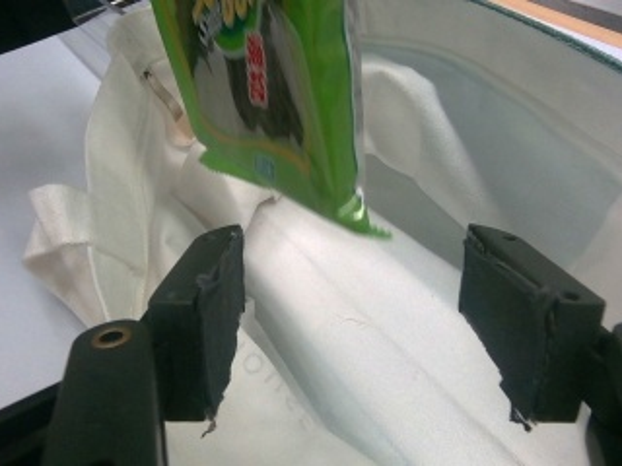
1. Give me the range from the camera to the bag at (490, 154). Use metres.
Approx. 0.199 m.
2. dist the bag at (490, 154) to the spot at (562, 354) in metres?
Approx. 0.148 m.
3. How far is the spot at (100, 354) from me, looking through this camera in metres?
Approx. 0.062 m.
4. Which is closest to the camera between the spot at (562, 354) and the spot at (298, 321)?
The spot at (562, 354).
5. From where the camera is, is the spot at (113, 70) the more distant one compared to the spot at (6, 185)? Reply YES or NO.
NO.
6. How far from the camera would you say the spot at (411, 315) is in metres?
Approx. 0.216 m.
